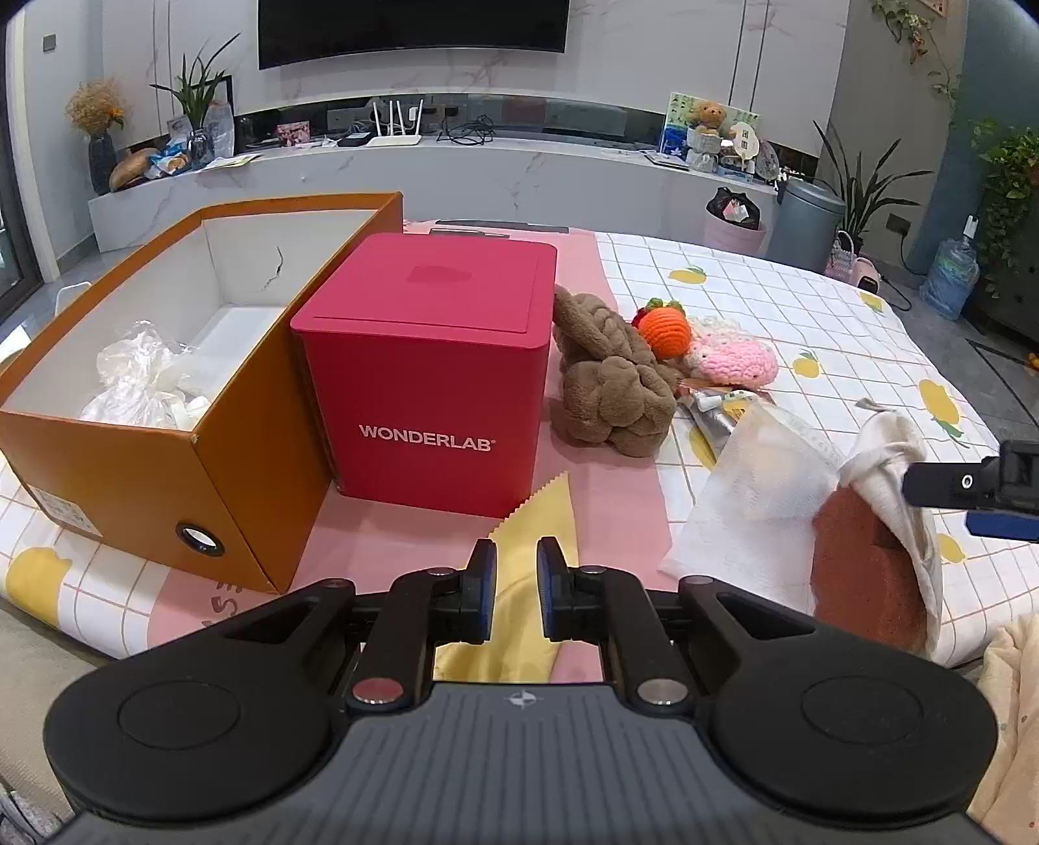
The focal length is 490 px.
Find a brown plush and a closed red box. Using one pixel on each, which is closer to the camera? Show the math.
Brown plush: pixel (611, 384), depth ≈ 27.5 cm
Closed red box: pixel (429, 389), depth ≈ 20.7 cm
Compare the depths: 20.7 < 27.5
Closer: closed red box
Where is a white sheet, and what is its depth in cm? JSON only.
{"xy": [746, 506], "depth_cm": 27.0}
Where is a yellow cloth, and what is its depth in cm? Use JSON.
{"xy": [542, 520], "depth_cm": 24.9}
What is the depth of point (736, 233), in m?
1.302
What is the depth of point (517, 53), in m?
1.395
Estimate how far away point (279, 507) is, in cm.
20.9
